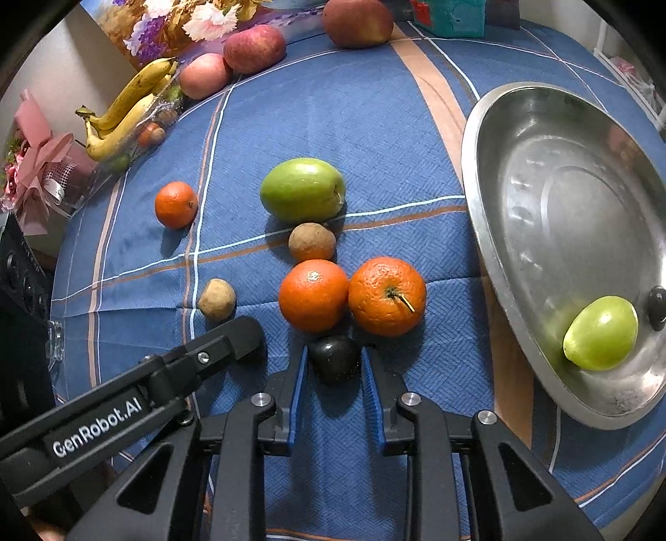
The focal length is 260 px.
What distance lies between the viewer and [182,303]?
0.172m

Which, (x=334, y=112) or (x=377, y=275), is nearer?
(x=377, y=275)

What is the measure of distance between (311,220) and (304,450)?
133mm

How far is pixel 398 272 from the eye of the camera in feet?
0.351

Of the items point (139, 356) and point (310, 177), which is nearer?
point (310, 177)

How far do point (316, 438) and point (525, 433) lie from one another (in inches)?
4.72

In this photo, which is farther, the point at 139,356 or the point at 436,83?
the point at 139,356

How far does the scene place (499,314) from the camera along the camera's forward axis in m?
0.112

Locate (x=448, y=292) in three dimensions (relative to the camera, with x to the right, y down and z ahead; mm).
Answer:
(60, 3, 122)

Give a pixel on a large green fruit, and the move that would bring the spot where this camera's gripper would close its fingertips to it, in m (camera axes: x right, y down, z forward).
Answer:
[304, 189], offset (-0.015, -0.086, -0.004)

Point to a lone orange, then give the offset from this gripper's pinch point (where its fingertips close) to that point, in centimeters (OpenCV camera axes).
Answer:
(176, 203), offset (-12.2, -10.1, 3.5)

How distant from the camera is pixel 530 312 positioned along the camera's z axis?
0.104 metres

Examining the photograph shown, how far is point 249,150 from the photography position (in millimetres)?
185

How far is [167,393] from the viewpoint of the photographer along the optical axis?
68mm

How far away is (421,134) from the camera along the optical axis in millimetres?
141

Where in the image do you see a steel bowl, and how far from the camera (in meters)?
(520, 217), 0.117 meters

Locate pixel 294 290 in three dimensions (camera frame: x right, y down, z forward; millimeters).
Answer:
(-17, 2, 115)

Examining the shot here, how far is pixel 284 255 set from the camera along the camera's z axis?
6.06 inches

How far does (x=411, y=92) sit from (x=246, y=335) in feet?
0.678

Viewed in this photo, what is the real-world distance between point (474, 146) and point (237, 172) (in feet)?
0.564

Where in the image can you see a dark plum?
[658, 306]

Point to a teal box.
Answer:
[452,16]
